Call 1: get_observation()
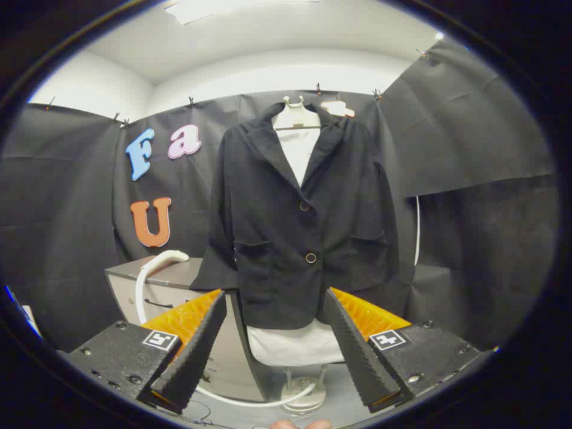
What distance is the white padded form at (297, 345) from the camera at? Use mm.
Close to 342 mm.
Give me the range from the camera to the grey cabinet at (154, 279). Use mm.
Maybe 394 mm.
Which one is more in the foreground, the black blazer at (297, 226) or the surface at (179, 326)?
Closer: the surface at (179, 326)
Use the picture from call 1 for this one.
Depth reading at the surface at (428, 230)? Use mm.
Somewhere near 777 mm.
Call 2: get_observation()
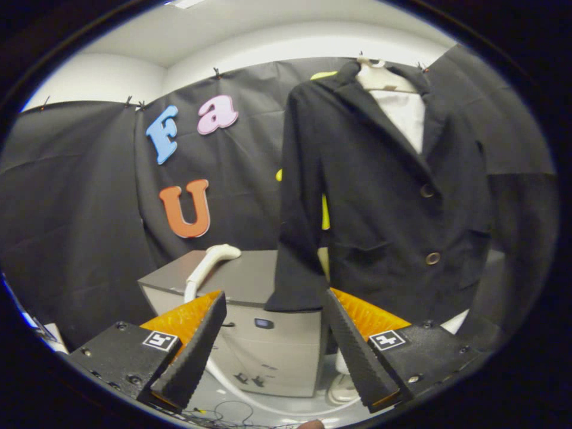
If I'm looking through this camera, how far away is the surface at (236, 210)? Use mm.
Depth: 771 mm.
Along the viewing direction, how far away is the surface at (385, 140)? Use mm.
Somewhere near 247 mm.
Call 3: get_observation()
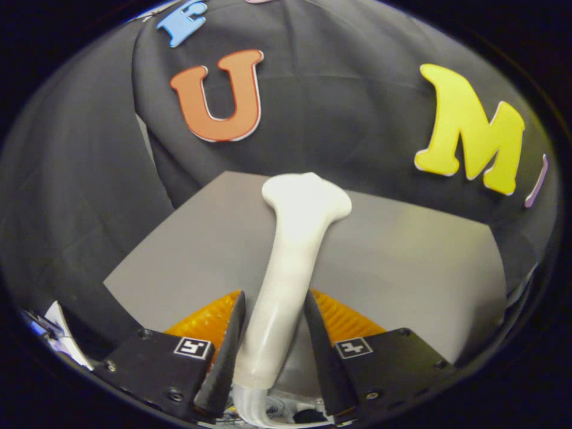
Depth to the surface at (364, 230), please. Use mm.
173 mm.
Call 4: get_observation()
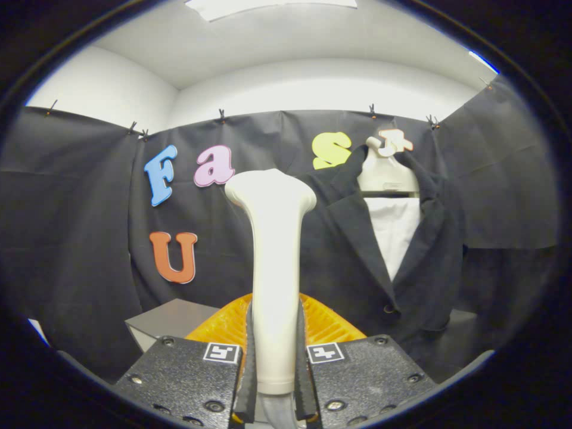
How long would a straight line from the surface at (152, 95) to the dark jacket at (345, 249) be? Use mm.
Roughly 1675 mm in a straight line.
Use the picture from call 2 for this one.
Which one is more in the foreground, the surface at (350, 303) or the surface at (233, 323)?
The surface at (350, 303) is nearer.
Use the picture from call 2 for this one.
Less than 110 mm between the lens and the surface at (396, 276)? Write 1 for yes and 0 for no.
0
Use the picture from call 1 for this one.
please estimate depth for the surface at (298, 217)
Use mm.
It's roughly 398 mm from the lens.
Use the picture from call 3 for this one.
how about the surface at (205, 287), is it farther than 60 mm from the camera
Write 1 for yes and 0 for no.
1
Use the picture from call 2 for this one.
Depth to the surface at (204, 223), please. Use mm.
Close to 794 mm.
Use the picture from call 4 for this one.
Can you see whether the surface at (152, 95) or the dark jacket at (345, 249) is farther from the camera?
The surface at (152, 95) is more distant.
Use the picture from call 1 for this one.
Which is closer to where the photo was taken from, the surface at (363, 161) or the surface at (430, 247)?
That's the surface at (363, 161).
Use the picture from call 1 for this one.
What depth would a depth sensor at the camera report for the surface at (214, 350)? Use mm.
Its depth is about 407 mm.
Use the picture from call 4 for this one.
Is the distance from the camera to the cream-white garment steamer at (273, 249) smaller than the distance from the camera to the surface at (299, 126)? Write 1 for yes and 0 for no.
1
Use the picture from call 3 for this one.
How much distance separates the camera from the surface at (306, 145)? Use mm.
Estimated at 386 mm.
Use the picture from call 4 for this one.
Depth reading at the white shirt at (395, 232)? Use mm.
Around 286 mm.
